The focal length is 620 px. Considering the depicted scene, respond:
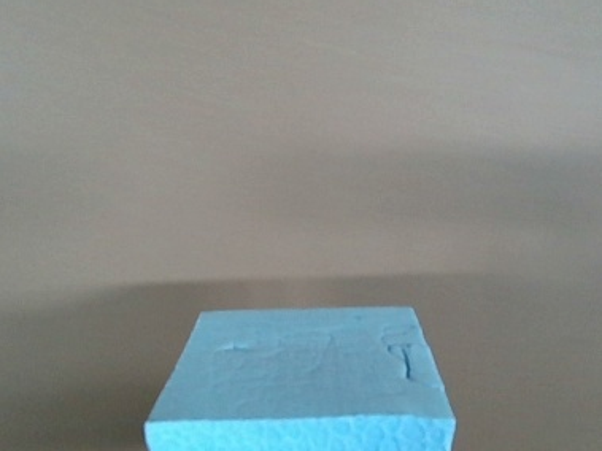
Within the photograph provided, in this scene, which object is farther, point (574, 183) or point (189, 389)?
point (574, 183)

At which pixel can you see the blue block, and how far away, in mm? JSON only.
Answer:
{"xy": [299, 394], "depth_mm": 125}

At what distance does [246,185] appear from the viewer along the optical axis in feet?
0.715

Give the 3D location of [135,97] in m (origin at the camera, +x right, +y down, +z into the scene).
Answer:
(-0.054, -0.042, 0.209)

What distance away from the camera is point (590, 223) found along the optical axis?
235 mm

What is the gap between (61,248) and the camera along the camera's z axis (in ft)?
0.697

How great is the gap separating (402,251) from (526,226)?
0.164 feet

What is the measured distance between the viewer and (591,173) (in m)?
0.232

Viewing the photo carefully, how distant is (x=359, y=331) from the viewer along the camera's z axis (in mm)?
154

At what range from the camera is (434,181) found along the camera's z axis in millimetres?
226

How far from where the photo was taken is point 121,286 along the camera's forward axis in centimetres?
21.7

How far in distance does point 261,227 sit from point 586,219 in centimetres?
12.7

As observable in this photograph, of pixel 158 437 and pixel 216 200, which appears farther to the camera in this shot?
pixel 216 200

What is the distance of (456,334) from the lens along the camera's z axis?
9.17 inches

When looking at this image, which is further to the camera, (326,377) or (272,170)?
(272,170)

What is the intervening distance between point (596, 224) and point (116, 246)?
0.181 m

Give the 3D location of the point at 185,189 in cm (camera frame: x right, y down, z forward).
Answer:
(-3.9, -1.2, 21.5)

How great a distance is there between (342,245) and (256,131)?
0.167 ft
